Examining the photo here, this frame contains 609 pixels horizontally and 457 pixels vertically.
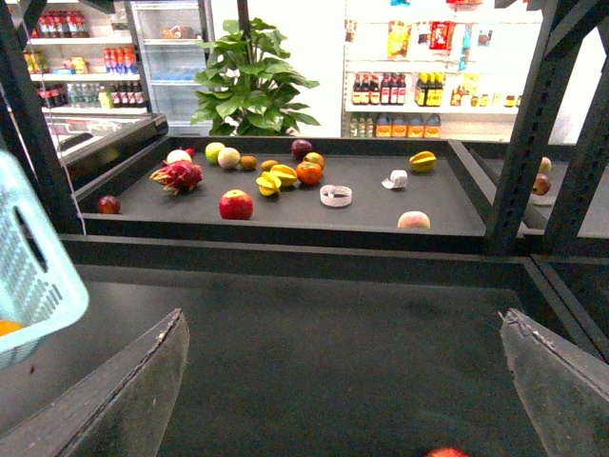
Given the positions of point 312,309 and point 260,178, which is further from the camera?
point 260,178

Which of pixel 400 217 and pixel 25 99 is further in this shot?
pixel 400 217

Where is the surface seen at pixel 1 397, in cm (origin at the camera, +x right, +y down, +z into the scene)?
(-46.7, 25.3, 57.8)

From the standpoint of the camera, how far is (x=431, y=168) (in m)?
1.391

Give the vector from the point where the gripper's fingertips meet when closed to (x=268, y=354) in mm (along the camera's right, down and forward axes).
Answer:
(-71, 188, 555)

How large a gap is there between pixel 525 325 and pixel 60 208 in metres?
1.028

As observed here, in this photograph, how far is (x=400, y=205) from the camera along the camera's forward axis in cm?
115.5

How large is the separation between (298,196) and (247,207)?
0.218m

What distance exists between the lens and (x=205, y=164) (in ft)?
4.884

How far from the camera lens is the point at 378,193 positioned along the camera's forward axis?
4.032 feet

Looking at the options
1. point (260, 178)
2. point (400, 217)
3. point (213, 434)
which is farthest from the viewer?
point (260, 178)

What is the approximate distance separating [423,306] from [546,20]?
52.6 centimetres

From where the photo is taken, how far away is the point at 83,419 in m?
0.062

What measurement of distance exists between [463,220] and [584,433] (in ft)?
3.490

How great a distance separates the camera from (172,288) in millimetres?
812

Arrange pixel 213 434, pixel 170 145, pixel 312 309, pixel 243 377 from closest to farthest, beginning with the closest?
pixel 213 434
pixel 243 377
pixel 312 309
pixel 170 145

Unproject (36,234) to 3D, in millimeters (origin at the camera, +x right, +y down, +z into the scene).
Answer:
(-337, 2, 471)

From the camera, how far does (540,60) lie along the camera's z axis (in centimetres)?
61.4

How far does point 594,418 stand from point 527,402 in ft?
0.055

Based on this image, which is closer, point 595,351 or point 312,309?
point 595,351

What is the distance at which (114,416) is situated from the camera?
68 mm

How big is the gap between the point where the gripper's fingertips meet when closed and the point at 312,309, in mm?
659

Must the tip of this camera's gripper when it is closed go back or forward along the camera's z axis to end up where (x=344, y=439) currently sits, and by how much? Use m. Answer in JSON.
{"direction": "forward", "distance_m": 0.427}

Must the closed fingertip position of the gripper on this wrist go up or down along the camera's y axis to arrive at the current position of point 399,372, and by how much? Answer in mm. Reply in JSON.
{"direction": "down", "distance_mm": 206}

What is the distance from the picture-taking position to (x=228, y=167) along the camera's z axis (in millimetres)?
1444

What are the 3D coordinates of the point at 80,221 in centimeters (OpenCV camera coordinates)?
(-56.8, -3.0, 94.9)

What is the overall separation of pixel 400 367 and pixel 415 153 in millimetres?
1094
